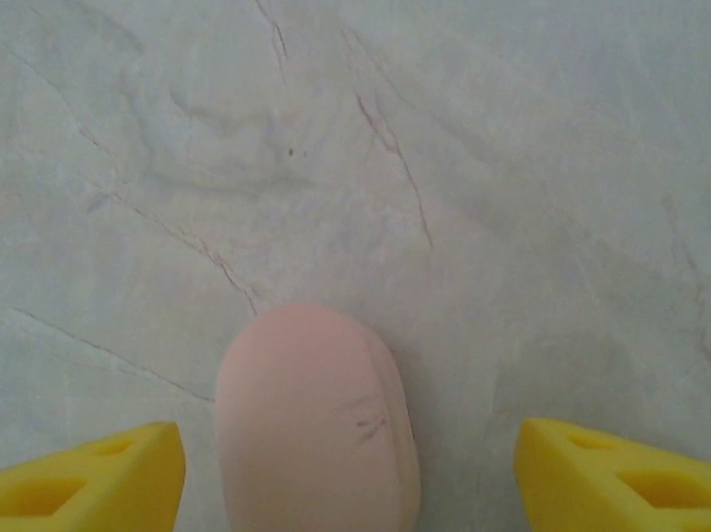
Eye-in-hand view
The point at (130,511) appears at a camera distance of 71 millimeters.
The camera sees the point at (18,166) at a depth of 194 millimeters.
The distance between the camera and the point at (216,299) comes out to 143 millimeters.
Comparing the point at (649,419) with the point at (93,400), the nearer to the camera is the point at (649,419).
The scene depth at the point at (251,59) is 160 millimeters.
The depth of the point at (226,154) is 154 millimeters.
